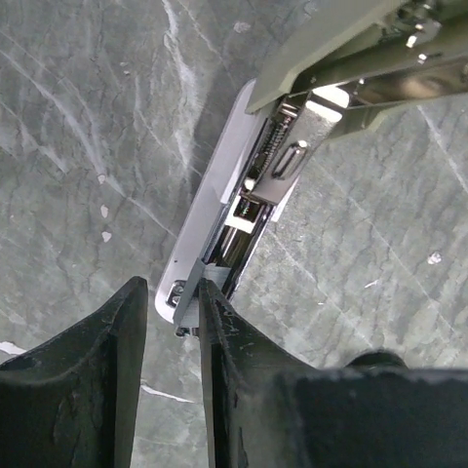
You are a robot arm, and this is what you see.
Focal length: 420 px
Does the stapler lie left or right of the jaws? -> Right, I think.
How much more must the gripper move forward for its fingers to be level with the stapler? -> The stapler is 1.2 cm ahead.
